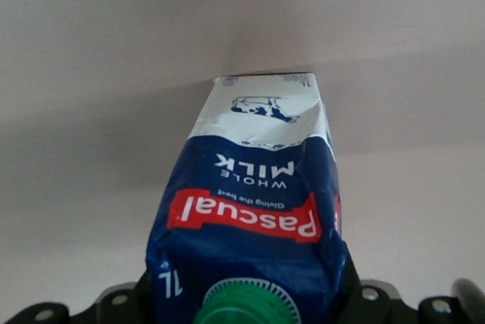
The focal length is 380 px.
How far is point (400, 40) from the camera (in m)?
0.265
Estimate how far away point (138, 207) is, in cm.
33.6
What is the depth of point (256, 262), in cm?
11.5
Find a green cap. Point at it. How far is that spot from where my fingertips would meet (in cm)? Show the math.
Where the fingertips would meet: pixel (254, 256), depth ~ 16.4 cm
Green cap: pixel (243, 317), depth ~ 10.4 cm
Ahead = object depth - fingertip depth = 10.4 - 16.4 = -6.0 cm
Right of the fingertips ~ 0.1 cm
Down from the fingertips ~ -0.4 cm
Distance = sqrt(ahead**2 + right**2 + down**2) = sqrt((-6.0)**2 + 0.1**2 + (-0.4)**2) = 6.0 cm
